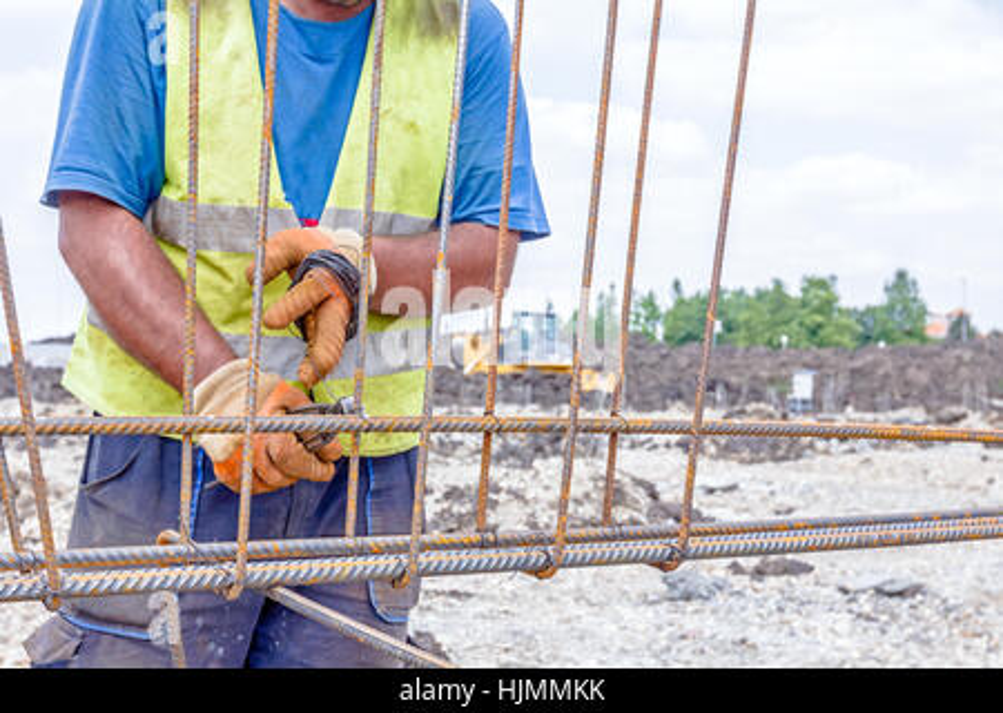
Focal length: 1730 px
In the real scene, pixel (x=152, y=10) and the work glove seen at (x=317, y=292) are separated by 0.45 m, point to point.
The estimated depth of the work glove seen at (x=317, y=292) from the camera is 2.14 m.
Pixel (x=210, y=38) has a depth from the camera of 2.32 m.
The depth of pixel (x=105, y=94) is 2.22 m.
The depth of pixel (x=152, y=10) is 2.25 m.
